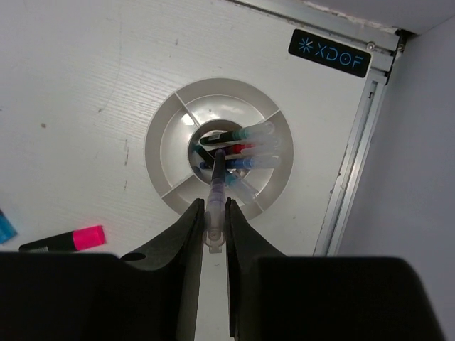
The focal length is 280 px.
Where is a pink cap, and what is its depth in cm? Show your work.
Location: (90, 237)
Edge pixels: (73, 241), (103, 234)
Apparent span = √((103 - 73)² + (241 - 234)²) = 31 px
Actual span ≈ 3.7 cm
Depth = focal length · actual span / apparent span = 280 · 3.7 / 31 = 33.4 cm
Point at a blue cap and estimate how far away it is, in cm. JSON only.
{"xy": [8, 232], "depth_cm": 34.9}
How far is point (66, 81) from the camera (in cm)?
34.9
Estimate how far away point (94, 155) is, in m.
0.357
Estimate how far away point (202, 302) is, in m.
0.381
